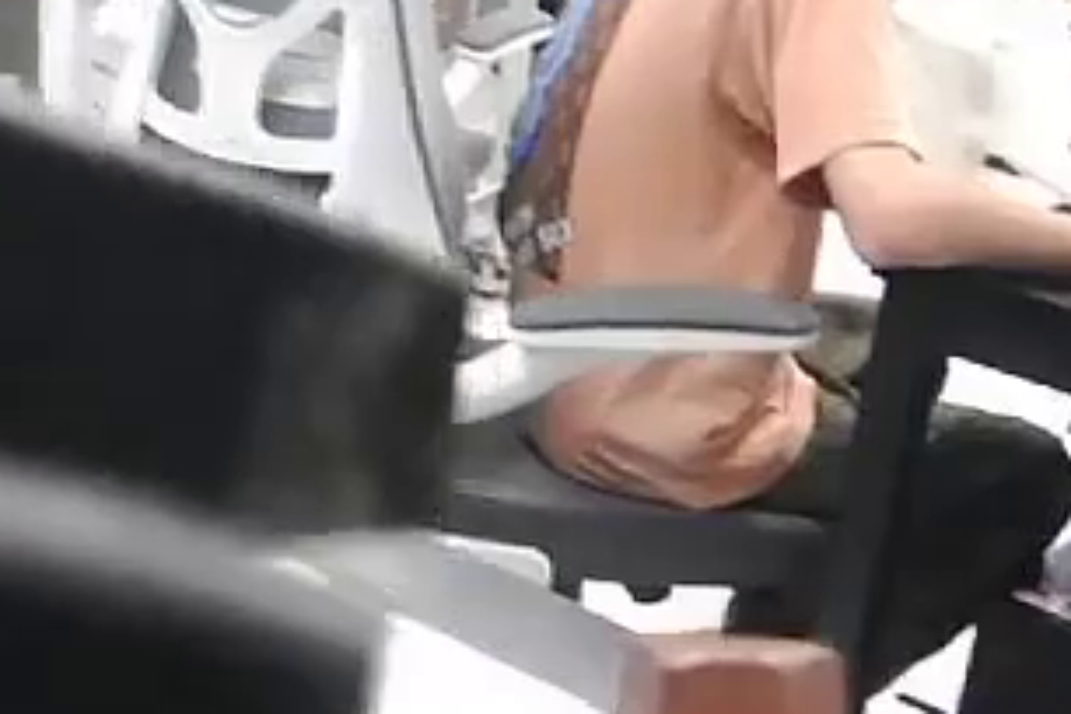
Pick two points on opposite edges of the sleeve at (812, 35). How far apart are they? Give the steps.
True span ≈ 12.4 cm
Endpoints: (752, 47), (893, 21)
Span in pixels = √((893 − 752)² + (47 − 21)²) = 143 px
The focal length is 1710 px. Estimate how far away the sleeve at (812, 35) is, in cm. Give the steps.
Distance from the camera = focal length × true span / span in pixels = 1710 × 12.4 / 143 = 148.3 cm
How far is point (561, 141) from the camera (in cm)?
160.4
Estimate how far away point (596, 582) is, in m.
1.640
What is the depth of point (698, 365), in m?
1.565
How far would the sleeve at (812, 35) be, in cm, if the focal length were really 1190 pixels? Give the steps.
Distance from the camera = focal length × true span / span in pixels = 1190 × 12.4 / 143 = 103.2 cm
